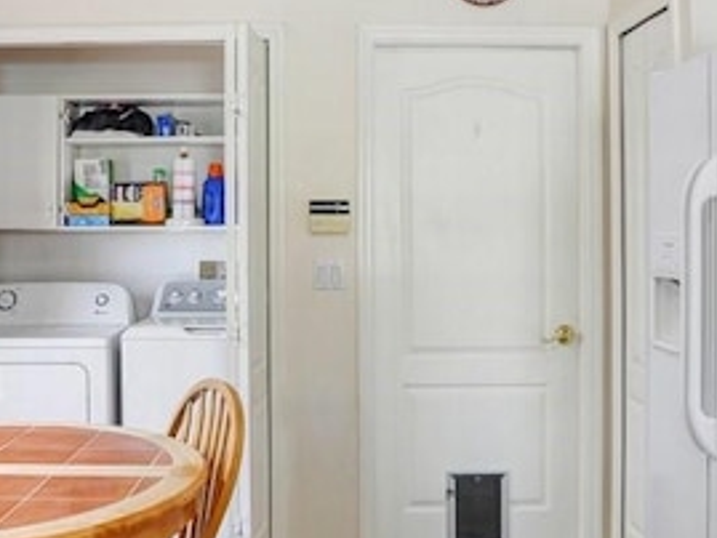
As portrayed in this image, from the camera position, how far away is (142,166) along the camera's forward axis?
3786 millimetres

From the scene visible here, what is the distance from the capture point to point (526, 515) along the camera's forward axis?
3.42 metres

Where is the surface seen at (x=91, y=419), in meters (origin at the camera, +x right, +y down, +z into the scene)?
(-1.02, 0.57, 3.33)

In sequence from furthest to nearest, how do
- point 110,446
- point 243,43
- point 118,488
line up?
point 243,43
point 110,446
point 118,488

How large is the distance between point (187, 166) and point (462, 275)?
3.99 feet

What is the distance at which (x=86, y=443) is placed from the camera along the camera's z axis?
2227 mm

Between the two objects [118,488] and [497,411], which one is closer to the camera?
[118,488]

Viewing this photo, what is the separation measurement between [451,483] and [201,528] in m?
1.54

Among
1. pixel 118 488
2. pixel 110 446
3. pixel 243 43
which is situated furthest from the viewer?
pixel 243 43

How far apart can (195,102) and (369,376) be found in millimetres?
1434

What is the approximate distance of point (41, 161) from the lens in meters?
3.59

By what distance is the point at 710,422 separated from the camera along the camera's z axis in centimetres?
213

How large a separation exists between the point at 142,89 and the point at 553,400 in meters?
2.14

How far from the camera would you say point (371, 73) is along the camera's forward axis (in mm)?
3261

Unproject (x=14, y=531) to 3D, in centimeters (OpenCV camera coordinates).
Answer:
(-62, 47, 157)

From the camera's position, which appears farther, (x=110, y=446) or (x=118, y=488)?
(x=110, y=446)

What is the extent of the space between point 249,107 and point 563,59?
1.23 metres

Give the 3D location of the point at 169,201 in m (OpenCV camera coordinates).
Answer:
(-0.81, -0.29, 3.69)

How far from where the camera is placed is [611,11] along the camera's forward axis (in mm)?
3274

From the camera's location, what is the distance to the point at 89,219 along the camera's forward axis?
3596 mm

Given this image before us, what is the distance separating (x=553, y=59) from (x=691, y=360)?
154cm

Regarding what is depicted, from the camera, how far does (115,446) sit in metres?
2.20

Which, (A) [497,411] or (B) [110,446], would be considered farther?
(A) [497,411]
